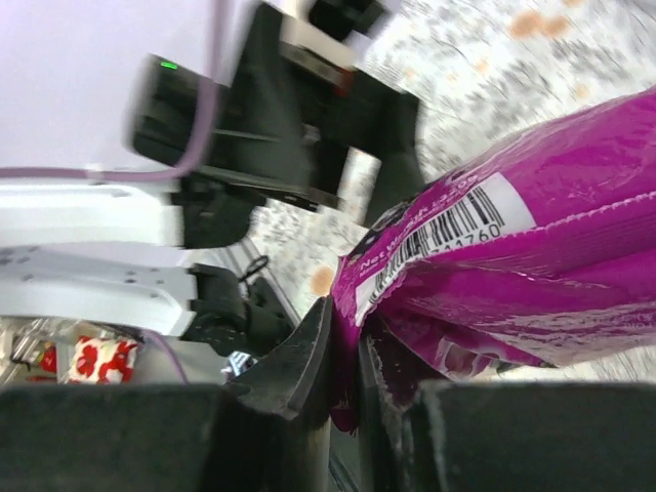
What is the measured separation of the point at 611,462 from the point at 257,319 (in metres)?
0.54

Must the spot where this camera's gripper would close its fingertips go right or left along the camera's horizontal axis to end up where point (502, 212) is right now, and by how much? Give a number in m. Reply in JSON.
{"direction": "right", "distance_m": 0.034}

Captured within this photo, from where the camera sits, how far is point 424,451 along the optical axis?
1.22 inches

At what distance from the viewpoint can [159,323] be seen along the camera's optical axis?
1.539 ft

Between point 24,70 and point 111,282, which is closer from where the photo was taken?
point 111,282

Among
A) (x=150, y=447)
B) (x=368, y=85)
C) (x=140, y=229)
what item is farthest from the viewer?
(x=140, y=229)

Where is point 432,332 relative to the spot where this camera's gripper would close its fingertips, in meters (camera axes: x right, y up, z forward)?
(0.025, -0.006, -0.019)

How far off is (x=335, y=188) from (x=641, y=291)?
0.24m

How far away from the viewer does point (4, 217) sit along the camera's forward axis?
0.34 meters

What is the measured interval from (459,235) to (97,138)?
682 mm

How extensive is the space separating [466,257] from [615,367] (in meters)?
0.32

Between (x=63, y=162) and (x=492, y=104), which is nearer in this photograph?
(x=492, y=104)

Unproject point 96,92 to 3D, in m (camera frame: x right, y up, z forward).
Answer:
(-0.319, 0.211, 0.624)

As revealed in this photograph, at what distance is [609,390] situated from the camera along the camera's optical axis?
1.27 inches

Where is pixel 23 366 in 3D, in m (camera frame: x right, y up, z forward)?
(-0.843, -0.334, 1.248)

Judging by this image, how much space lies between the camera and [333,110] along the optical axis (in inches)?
11.69

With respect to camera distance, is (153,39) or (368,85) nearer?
(368,85)

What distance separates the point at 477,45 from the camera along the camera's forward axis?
1.855ft

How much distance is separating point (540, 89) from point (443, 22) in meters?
0.22

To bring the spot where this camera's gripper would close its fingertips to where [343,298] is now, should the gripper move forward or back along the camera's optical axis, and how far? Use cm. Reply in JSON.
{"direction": "back", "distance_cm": 2.5}

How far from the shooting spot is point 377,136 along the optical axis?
313mm

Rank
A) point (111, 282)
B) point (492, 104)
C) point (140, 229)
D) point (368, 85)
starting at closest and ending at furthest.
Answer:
point (368, 85) → point (140, 229) → point (111, 282) → point (492, 104)

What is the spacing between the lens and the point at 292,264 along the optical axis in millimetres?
640

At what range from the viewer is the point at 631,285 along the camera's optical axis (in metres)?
0.10

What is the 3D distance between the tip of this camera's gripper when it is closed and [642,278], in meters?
0.09

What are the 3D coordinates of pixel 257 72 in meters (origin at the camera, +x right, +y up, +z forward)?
(-0.037, 0.092, 0.237)

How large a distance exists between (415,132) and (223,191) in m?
0.16
